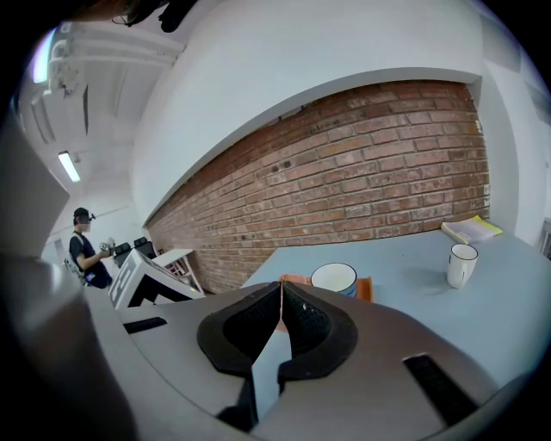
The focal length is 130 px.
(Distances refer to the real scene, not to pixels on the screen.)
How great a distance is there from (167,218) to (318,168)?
82.26 inches

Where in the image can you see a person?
(86, 255)

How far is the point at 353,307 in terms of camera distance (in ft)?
0.21

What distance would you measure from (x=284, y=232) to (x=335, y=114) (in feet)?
2.06

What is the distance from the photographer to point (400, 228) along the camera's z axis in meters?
0.46

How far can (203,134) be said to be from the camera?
0.61 meters

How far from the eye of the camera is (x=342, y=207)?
0.56 meters

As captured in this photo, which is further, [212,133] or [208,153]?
[208,153]

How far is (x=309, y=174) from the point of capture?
57.5cm

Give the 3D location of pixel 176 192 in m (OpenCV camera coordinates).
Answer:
(-1.173, -0.299, 1.186)

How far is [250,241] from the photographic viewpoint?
0.86m

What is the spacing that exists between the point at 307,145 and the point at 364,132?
9.84 inches

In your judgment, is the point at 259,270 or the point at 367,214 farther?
the point at 259,270

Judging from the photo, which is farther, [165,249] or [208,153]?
[165,249]

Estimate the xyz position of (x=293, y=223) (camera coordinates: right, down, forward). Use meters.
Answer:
(0.057, 0.021, 0.686)

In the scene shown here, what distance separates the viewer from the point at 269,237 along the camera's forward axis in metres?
0.78

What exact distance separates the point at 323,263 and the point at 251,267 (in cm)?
63.3

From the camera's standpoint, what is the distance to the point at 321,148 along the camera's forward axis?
0.52 meters
